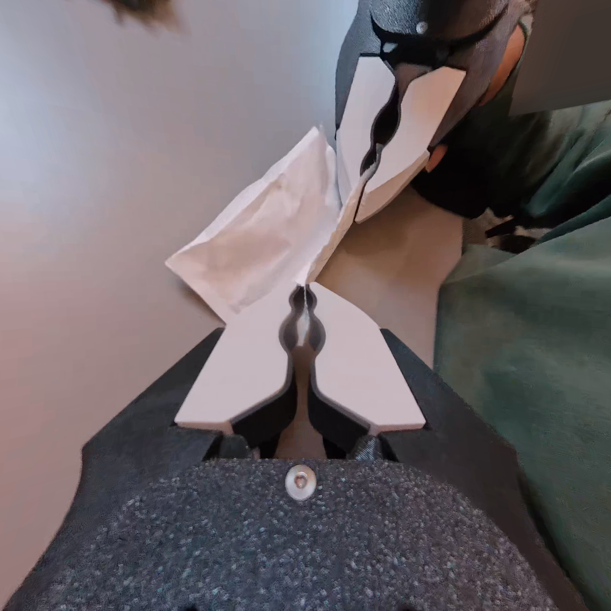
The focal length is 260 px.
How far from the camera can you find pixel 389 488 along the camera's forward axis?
0.158ft

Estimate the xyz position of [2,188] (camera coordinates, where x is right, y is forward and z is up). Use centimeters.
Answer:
(-12.1, 10.2, 4.7)

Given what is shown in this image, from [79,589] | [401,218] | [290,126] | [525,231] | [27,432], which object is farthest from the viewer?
[525,231]

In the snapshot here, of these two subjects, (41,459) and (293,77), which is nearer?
(41,459)

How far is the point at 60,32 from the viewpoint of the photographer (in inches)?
4.96

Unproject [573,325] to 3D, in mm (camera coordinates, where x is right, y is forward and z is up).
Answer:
(193, 184, -14)

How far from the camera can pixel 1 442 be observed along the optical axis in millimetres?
87

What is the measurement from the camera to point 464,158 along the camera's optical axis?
0.301 meters

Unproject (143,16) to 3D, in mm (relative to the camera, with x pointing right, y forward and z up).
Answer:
(-96, 152, 172)

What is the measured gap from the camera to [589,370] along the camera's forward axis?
168mm

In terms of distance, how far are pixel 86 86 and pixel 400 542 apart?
21.0cm

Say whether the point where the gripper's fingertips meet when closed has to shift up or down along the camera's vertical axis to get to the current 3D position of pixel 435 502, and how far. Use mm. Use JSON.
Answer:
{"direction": "down", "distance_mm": 45}

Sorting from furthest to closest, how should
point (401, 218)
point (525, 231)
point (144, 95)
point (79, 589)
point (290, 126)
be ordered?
point (525, 231), point (401, 218), point (290, 126), point (144, 95), point (79, 589)

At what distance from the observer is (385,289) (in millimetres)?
220

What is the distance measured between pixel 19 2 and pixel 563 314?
364 millimetres

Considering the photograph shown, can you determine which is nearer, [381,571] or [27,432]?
[381,571]

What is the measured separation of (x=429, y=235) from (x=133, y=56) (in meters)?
0.277

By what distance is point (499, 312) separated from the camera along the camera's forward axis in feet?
0.732

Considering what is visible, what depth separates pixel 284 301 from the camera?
0.357 feet

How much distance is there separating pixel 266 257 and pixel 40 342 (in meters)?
0.105

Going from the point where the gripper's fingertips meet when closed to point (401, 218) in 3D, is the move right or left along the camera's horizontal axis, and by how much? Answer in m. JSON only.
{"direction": "right", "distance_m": 0.097}

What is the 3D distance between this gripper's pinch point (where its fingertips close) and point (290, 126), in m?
0.142

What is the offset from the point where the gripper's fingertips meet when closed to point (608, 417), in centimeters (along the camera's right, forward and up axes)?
(18.1, 0.9, -7.6)

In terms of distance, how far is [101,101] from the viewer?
129mm

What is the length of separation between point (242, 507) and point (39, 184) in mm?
148

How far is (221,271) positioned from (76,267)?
60mm

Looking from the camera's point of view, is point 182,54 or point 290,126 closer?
point 182,54
